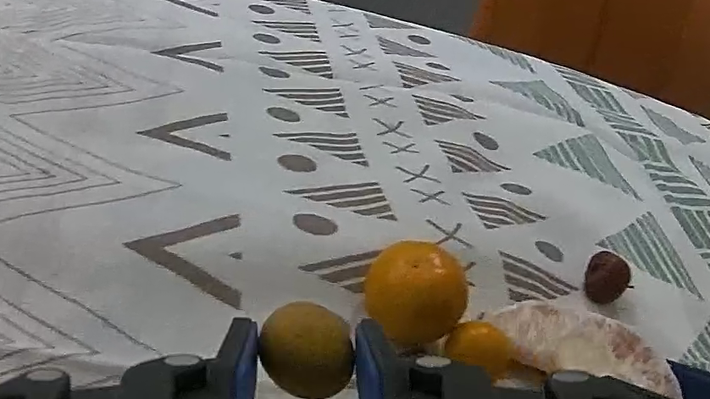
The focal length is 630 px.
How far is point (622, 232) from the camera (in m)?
0.339
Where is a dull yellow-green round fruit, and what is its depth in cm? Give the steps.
Pixel: (304, 339)
Edges: (306, 302), (306, 398)
Apparent span = 398 − 302 = 96 px
Actual span ≈ 2.2 cm
Distance from the camera = focal length × actual span ÷ apparent span = 630 × 2.2 ÷ 96 = 14.4 cm
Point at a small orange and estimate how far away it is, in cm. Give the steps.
Pixel: (417, 282)
Edges: (382, 252), (449, 330)
Apparent span = √((449 − 382)² + (330 − 252)²) = 103 px
Actual span ≈ 3.8 cm
Distance from the camera = focal length × actual span ÷ apparent span = 630 × 3.8 ÷ 103 = 23.2 cm
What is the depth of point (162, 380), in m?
0.093
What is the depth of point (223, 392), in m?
0.100
